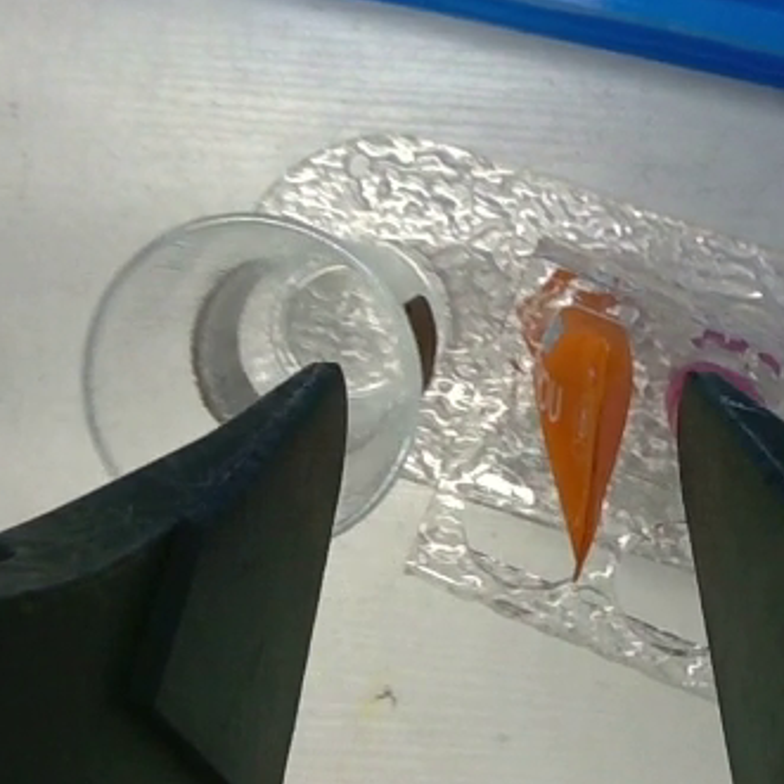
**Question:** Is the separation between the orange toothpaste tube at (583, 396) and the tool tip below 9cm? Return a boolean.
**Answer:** True

